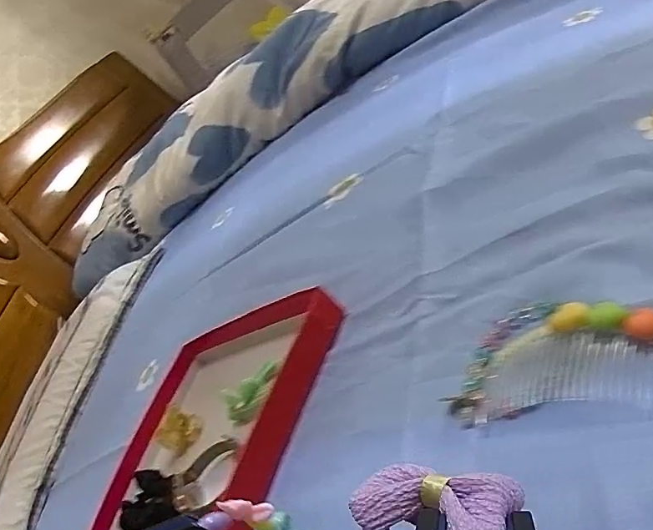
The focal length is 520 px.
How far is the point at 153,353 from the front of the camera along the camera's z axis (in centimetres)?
64.1

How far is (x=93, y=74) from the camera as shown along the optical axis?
1.630 m

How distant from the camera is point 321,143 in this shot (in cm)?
73.2

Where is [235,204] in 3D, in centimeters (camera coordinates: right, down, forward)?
(-15.1, -10.1, 83.1)

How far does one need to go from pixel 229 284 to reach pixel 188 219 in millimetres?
518

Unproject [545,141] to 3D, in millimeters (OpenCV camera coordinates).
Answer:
(149, -95, 341)

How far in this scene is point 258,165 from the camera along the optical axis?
36.42 inches

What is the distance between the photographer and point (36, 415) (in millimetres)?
758

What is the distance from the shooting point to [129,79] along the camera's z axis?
1.727 m

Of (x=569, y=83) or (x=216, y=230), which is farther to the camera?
(x=216, y=230)

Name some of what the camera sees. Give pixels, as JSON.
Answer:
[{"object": "purple hair tie", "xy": [477, 512]}]

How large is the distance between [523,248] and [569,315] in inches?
3.34

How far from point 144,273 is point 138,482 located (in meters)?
0.669

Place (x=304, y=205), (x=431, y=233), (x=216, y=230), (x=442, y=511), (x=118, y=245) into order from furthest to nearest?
(x=118, y=245), (x=216, y=230), (x=304, y=205), (x=431, y=233), (x=442, y=511)

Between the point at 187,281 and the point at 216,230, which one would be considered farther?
the point at 216,230

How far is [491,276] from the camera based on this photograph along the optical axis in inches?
10.89

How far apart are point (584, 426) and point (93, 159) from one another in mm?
1635

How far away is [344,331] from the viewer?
34.1 cm
